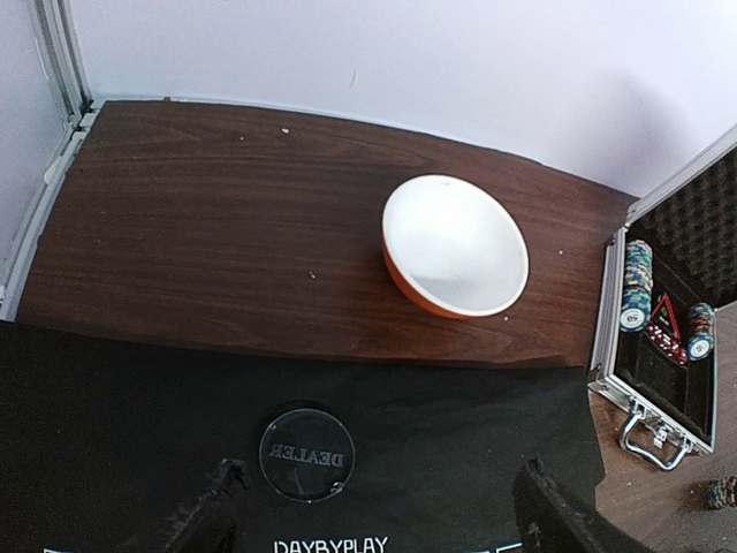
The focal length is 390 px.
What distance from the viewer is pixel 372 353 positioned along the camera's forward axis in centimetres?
27.5

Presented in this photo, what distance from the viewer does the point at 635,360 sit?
1.082 feet

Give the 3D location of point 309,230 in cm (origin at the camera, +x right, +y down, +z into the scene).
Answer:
(-5.6, -4.6, 30.4)

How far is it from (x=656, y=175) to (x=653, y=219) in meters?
0.160

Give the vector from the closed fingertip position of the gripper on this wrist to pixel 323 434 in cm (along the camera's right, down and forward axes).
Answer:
(-3.7, 4.0, 13.8)

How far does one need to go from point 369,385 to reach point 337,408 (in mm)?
27

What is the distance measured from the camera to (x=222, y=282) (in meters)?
0.264

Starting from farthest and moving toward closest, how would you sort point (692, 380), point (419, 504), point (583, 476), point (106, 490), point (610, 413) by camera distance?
point (692, 380), point (610, 413), point (583, 476), point (419, 504), point (106, 490)

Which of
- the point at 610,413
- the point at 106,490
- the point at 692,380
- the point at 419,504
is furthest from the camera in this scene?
the point at 692,380

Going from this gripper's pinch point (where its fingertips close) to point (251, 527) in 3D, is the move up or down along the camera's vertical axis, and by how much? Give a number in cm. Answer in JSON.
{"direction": "down", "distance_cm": 9.3}

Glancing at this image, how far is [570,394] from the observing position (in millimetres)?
286

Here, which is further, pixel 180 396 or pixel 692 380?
pixel 692 380

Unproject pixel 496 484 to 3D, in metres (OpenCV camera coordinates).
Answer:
(0.085, 0.142, 0.248)

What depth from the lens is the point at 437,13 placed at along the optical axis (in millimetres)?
290

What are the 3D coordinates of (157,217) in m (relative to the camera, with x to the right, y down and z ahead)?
(-0.176, -0.056, 0.269)

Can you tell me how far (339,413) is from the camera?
243 mm

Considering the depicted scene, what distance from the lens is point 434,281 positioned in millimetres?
302

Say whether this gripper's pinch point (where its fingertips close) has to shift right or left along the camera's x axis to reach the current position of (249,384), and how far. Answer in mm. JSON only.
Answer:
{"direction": "left", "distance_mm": 85}

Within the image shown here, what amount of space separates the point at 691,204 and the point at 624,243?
95mm

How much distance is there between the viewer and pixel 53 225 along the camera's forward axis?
0.237 metres

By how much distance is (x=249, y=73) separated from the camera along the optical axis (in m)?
0.334

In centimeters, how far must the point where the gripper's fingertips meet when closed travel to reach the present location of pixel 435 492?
17.1

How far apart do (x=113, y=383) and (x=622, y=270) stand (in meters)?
0.463

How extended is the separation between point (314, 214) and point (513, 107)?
25.9 centimetres

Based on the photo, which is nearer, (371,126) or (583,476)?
(583,476)

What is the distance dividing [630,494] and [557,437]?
12.6 cm

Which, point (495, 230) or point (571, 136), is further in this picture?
point (571, 136)
